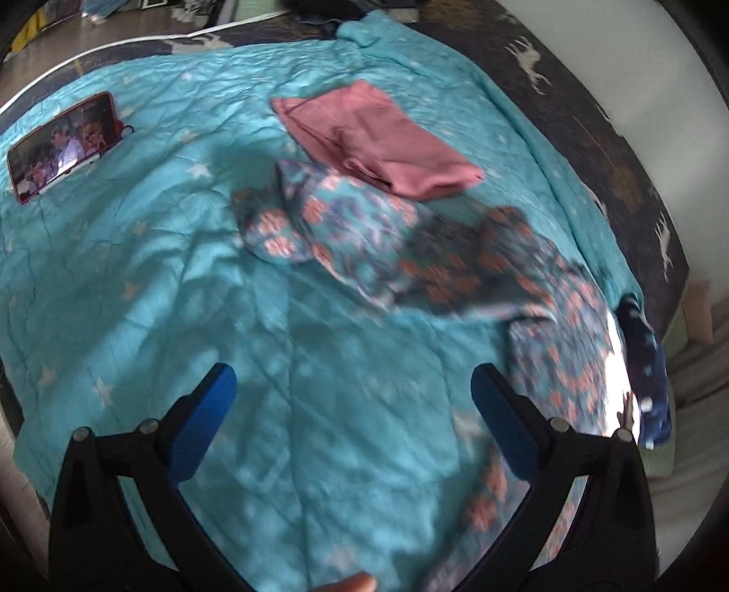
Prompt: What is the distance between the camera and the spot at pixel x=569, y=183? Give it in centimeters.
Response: approximately 57.9 cm

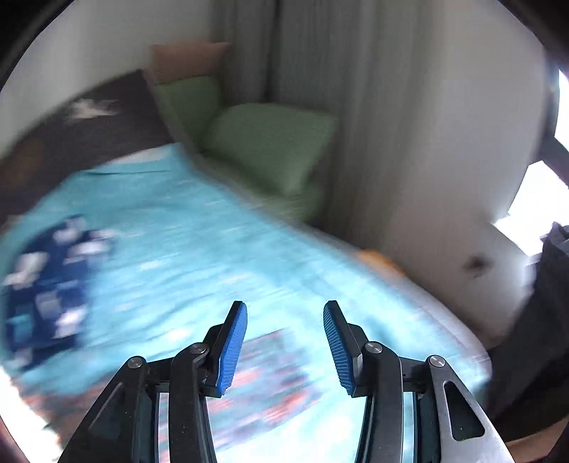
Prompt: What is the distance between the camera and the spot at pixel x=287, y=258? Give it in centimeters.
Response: approximately 37.7 cm

